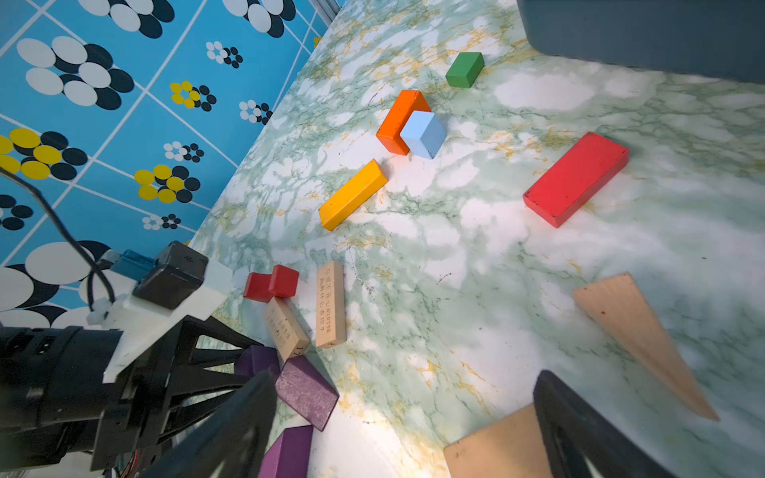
If this photo were flipped top to bottom, which half would the purple bar near column 259, row 359 appear in, right or left?
Left
Would the purple bar near column 259, row 359 mostly fit inside a crop of the image's left half?
Yes
